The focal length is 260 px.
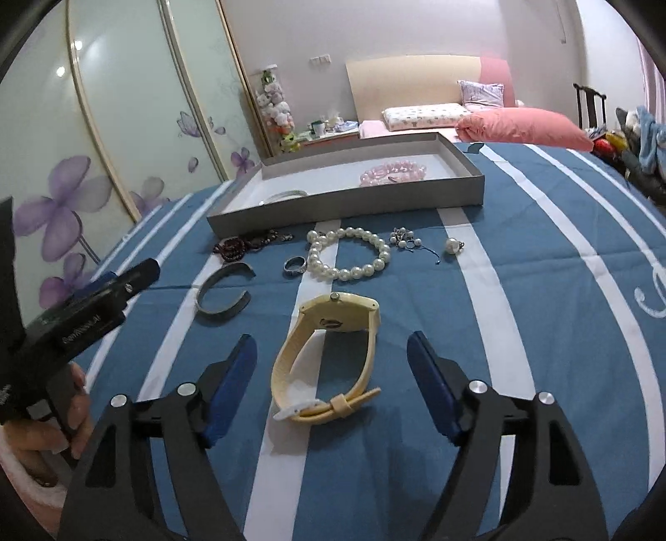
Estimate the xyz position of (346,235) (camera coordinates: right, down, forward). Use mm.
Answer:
(14, -34, 247)

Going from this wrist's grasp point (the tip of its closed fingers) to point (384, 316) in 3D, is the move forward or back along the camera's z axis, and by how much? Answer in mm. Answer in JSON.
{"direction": "forward", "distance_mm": 41}

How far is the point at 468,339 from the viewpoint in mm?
140

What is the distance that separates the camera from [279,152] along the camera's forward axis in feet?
6.96

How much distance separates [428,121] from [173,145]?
1.64 metres

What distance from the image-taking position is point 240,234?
1.001 ft

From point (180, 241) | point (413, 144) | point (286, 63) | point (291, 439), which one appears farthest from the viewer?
point (286, 63)

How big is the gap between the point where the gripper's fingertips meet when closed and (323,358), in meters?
0.04

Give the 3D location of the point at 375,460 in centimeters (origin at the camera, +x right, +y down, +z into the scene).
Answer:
(2.2, 9.7, 10.3)

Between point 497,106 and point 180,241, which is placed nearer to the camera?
point 180,241

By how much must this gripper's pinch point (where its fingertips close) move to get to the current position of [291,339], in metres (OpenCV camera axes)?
(-0.026, 0.005, 0.020)

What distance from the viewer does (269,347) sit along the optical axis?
0.567 feet

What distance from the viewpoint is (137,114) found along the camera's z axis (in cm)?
80.2

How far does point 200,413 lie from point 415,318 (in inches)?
5.48

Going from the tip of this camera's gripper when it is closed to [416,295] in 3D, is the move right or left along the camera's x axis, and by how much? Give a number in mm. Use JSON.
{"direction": "right", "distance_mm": 59}

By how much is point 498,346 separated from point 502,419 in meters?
0.09

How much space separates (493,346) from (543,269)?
0.09 metres

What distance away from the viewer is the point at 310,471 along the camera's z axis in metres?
0.10

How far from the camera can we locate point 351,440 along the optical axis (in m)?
0.12

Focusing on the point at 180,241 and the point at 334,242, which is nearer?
the point at 334,242

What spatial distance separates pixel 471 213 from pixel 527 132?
3.590ft

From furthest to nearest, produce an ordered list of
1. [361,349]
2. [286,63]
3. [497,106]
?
[286,63], [497,106], [361,349]

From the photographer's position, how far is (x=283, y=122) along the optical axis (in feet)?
6.15

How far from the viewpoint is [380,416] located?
0.12 meters

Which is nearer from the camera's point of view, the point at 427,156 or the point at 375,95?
the point at 427,156

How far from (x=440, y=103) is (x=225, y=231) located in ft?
7.23

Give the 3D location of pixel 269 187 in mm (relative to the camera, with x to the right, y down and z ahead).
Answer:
(-105, -139, 407)
